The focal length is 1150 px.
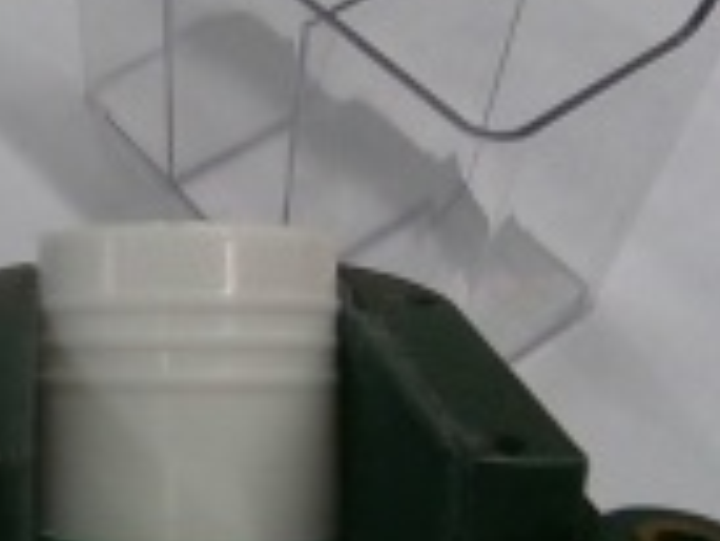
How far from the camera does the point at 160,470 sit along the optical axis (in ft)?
0.284

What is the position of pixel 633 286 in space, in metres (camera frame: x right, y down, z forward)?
(0.059, 0.004, 0.280)

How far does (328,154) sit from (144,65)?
66 millimetres

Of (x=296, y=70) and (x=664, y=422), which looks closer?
(x=296, y=70)

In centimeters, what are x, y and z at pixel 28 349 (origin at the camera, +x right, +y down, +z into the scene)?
(-2.5, 0.6, 8.5)

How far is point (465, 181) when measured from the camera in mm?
191

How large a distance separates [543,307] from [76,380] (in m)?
0.171

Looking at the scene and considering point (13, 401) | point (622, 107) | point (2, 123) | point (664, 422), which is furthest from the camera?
point (2, 123)

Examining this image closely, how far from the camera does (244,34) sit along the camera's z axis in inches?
8.67

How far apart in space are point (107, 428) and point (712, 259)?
0.735ft

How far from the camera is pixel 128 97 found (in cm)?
27.7

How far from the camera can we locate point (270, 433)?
90 millimetres

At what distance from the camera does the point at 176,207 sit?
279 millimetres

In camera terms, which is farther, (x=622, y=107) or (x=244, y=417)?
(x=622, y=107)

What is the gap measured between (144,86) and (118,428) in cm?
19.1

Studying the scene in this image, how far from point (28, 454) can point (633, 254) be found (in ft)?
0.756

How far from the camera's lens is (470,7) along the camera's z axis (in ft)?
0.801

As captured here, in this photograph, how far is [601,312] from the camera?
0.275 meters

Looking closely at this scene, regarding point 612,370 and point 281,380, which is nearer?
point 281,380

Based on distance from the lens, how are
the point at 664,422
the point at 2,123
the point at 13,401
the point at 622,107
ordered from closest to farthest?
the point at 13,401
the point at 622,107
the point at 664,422
the point at 2,123

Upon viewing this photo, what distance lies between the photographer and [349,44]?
195 mm

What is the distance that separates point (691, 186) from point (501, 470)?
0.786ft

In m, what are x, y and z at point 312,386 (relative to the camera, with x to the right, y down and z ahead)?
(-0.004, 0.009, 0.093)
